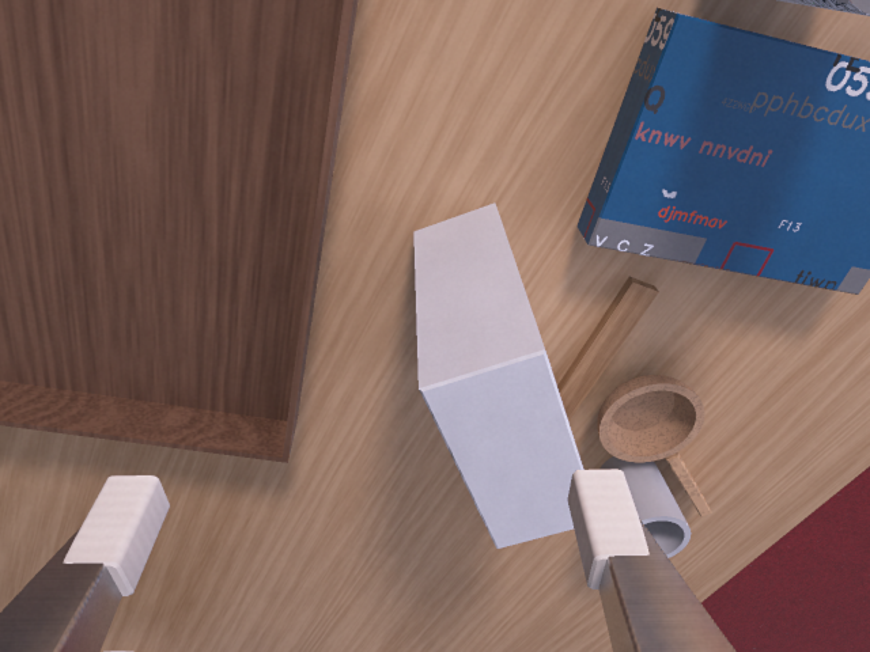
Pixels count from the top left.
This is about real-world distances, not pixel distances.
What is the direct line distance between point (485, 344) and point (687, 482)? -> 8in
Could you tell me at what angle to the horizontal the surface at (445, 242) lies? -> 90 degrees
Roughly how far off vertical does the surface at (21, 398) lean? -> 0 degrees
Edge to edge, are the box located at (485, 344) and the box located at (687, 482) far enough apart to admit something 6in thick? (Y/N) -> N
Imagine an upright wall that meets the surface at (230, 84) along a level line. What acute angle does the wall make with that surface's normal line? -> 0 degrees
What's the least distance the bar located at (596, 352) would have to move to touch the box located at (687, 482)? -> 2in
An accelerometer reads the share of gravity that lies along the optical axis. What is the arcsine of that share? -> 57 degrees
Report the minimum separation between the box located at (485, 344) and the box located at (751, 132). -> 1in
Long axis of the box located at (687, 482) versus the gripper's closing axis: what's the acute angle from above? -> 58 degrees
